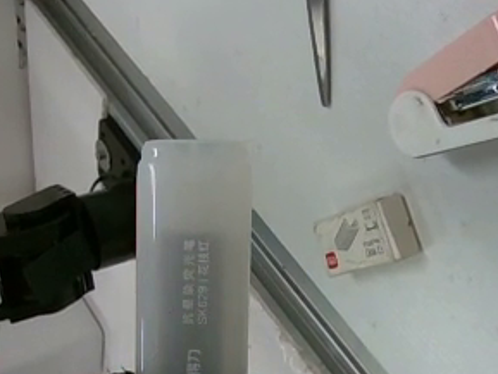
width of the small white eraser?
Probably around 3.0 cm.

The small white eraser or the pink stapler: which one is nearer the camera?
The pink stapler is closer to the camera.

